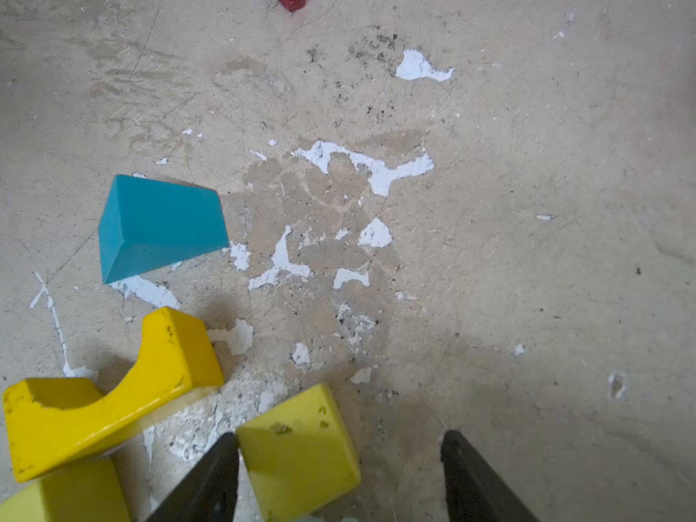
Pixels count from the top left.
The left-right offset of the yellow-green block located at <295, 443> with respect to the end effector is 0.5 inches to the left.
